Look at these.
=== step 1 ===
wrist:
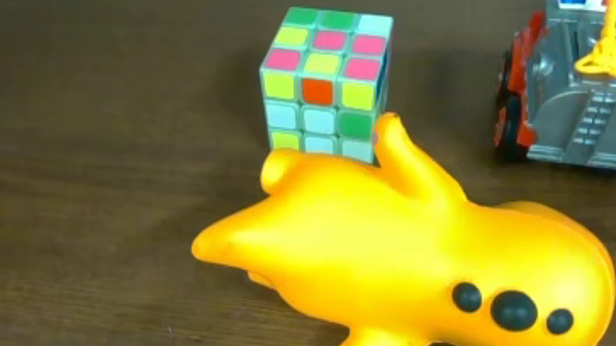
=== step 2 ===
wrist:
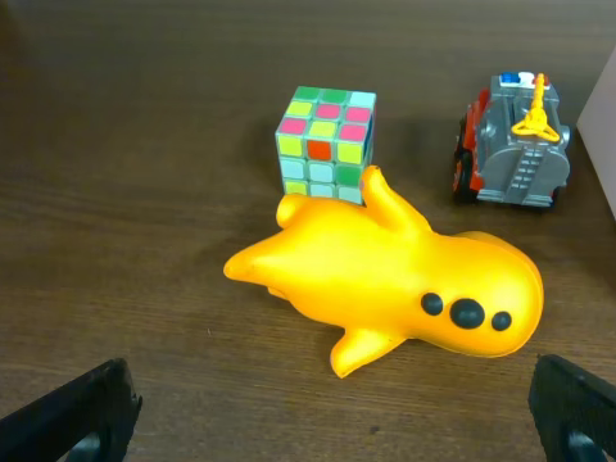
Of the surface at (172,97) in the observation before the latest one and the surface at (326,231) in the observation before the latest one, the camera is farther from the surface at (172,97) in the observation before the latest one.
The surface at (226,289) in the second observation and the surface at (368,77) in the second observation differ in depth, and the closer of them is the surface at (226,289) in the second observation.
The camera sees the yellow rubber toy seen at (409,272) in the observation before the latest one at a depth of 184 mm.
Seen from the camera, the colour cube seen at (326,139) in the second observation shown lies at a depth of 251 mm.
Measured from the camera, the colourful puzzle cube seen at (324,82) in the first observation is 254 mm away.
